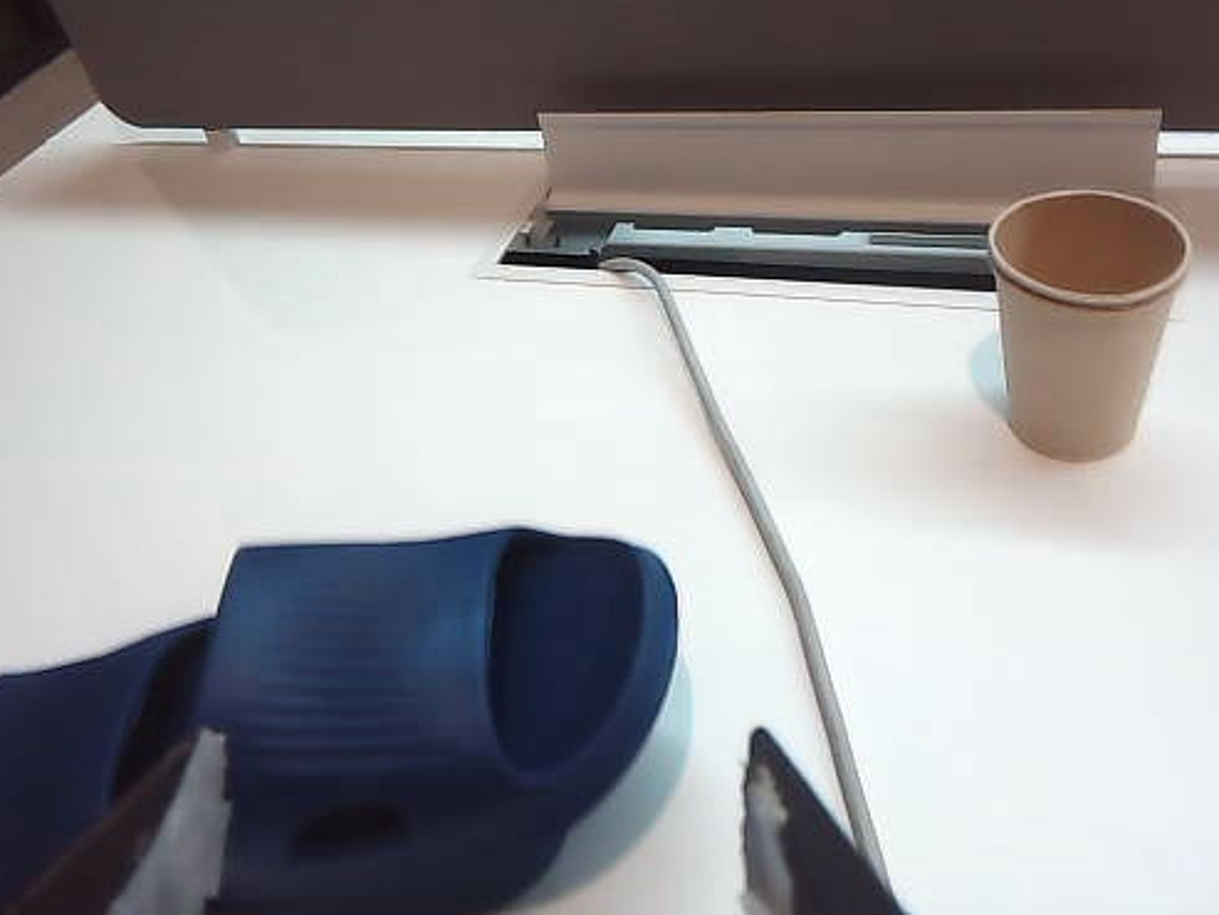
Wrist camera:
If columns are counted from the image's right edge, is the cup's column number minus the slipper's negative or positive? Negative.
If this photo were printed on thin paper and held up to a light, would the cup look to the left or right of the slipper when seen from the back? Left.
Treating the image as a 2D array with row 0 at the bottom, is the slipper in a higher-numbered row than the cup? No.
